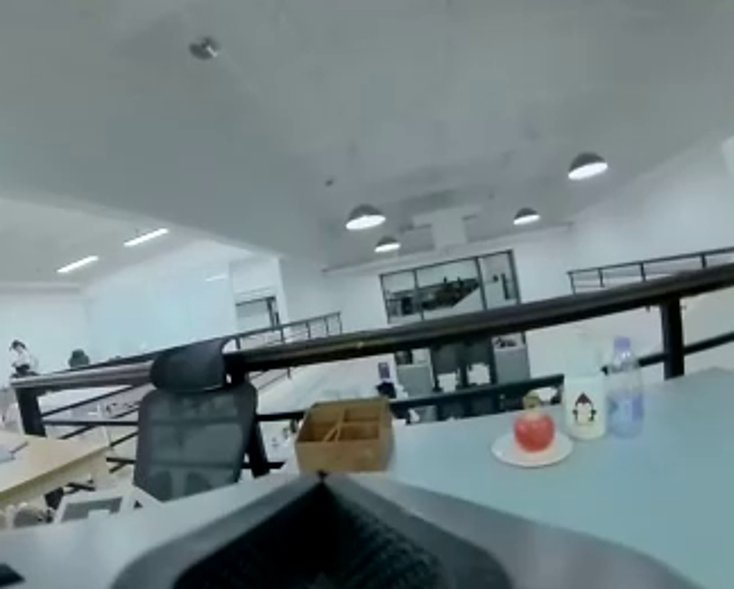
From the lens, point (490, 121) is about 4.18 metres away.
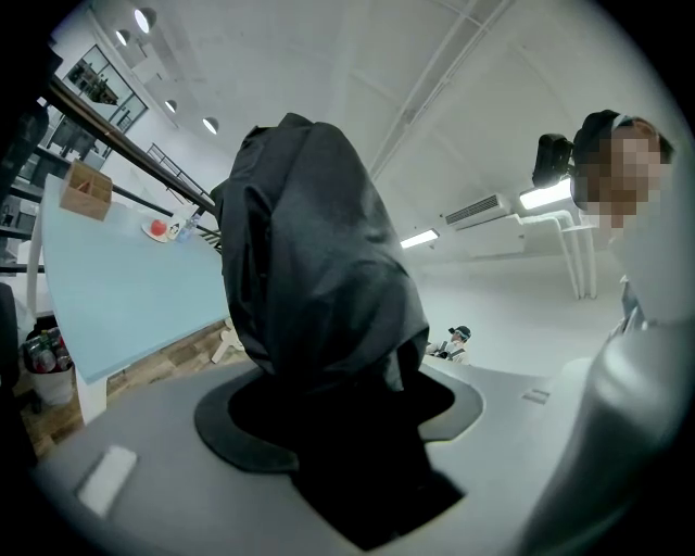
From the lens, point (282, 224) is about 0.06 metres away.
